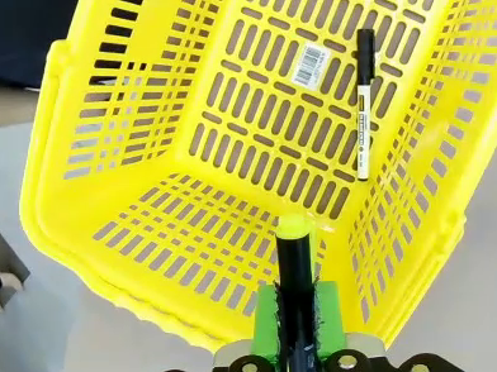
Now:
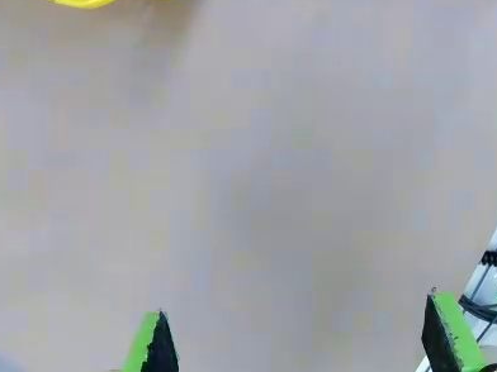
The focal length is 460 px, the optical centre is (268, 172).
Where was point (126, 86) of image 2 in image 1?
hidden
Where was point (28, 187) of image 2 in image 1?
[202, 355]
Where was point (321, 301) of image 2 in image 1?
out of view
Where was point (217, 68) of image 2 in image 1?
hidden
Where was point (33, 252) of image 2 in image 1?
out of view
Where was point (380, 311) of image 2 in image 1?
out of view
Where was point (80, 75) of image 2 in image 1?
hidden
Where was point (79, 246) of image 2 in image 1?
out of view
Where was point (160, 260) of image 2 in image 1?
out of view
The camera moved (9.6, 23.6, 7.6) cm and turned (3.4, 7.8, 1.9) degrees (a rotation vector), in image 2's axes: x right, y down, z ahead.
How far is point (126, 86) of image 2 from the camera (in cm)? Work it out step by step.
Match in image 1: hidden, so can't triangulate
Depth ≈ 38.8 cm
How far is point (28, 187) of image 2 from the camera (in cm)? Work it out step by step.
Match in image 1: (202, 355)
Lens distortion: too large to triangulate
Depth ≈ 41.0 cm
